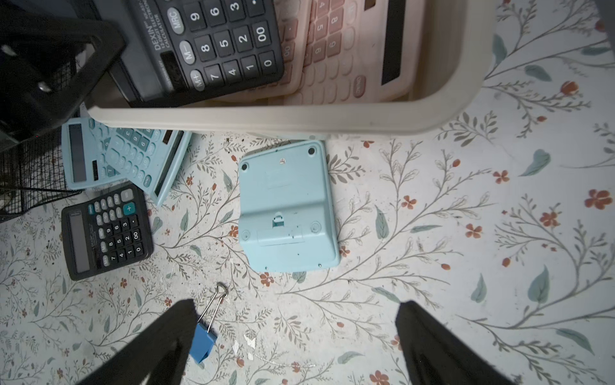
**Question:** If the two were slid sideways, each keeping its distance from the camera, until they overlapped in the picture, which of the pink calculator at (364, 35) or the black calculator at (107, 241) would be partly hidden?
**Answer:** the black calculator

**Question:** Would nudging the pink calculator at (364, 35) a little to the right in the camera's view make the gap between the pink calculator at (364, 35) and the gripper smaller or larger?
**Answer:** larger

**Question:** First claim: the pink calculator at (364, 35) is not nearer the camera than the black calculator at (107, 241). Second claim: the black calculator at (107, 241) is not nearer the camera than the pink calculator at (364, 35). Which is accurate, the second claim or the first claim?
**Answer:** the second claim

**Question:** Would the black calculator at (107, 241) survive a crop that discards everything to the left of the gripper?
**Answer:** no

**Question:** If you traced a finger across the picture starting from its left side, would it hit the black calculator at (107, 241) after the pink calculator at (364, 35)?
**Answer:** no

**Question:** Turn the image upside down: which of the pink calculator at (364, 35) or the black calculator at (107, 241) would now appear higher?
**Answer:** the black calculator

